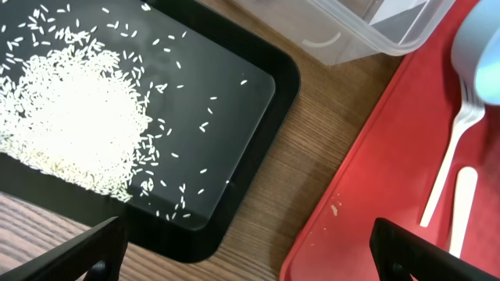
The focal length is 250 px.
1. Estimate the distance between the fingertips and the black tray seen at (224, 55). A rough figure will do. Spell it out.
Seventeen centimetres.
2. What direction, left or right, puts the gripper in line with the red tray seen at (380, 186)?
Right.
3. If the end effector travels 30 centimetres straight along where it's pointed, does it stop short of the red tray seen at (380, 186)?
No.
